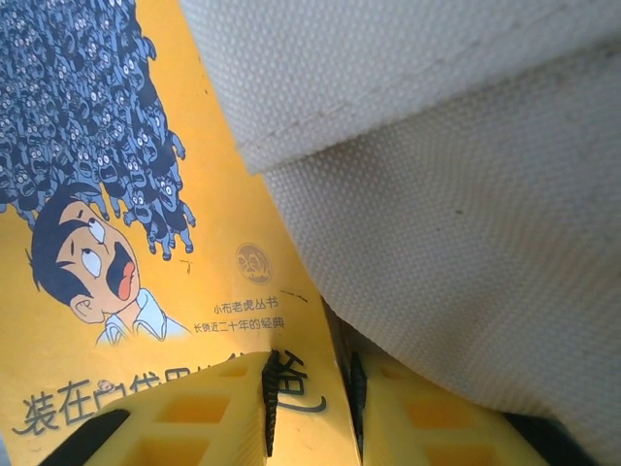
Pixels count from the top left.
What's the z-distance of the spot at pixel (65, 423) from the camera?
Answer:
Roughly 13.1cm.
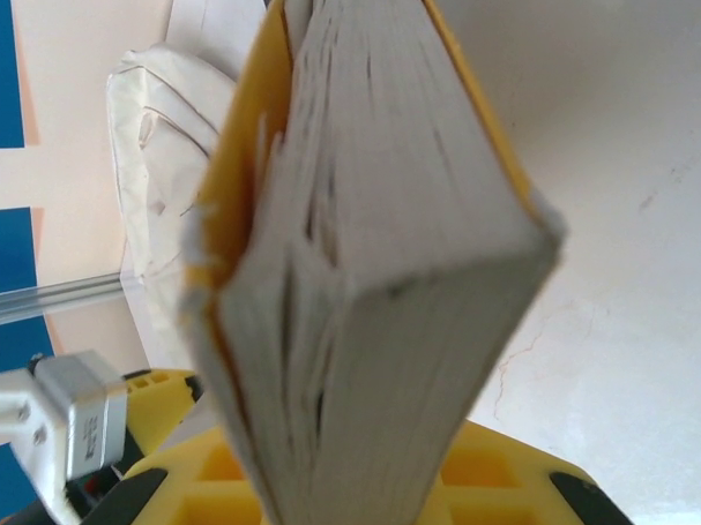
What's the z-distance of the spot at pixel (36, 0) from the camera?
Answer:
Roughly 41.8cm.
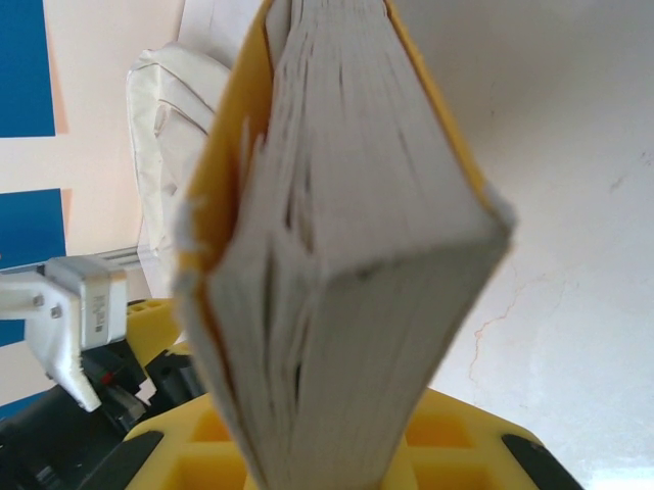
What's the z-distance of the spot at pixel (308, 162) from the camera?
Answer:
Roughly 5.4cm.
